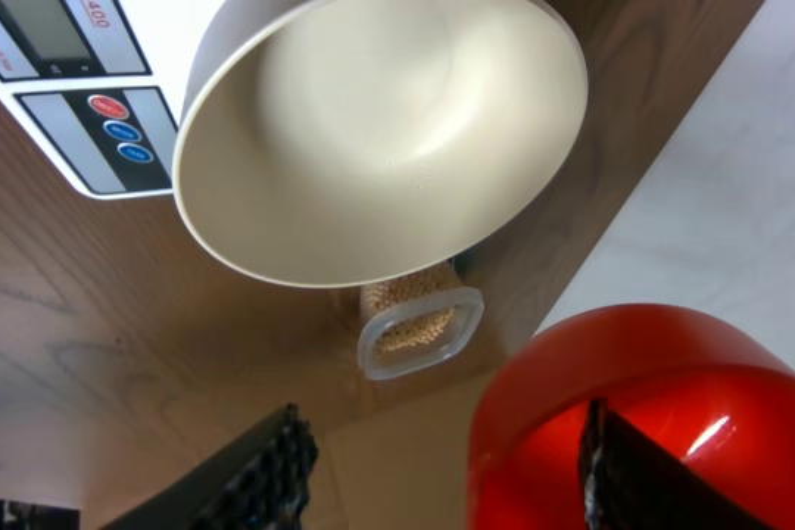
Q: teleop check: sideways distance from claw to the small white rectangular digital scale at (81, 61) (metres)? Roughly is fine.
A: 0.15 metres to the left
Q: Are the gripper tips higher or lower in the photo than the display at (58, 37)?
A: lower
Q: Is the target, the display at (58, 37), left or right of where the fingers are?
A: left
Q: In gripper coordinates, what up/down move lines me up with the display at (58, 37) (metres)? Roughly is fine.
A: 0.07 metres up
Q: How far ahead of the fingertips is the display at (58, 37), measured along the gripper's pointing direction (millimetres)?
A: about 133 millimetres
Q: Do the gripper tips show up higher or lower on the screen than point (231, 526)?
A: higher
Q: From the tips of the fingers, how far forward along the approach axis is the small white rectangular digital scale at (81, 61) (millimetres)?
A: about 140 millimetres
